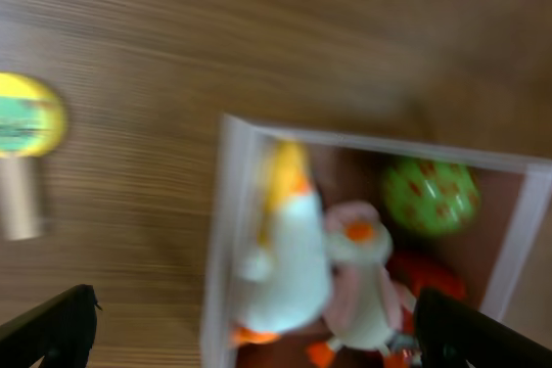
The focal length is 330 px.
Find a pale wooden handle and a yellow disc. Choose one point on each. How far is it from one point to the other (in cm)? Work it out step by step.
Pale wooden handle: pixel (12, 170), depth ~ 19.5 cm
Yellow disc: pixel (1, 117), depth ~ 18.6 cm
Gap in the image plane ~ 3.0 cm
Depth gap = 19.5 - 18.6 = 0.9 cm
Straight-line distance = sqrt(gap in the image plane**2 + depth gap**2) = sqrt(3.0**2 + 0.9**2) = 3.1 cm
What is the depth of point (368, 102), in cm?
25.9
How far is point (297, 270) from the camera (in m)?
0.205
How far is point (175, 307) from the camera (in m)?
0.266
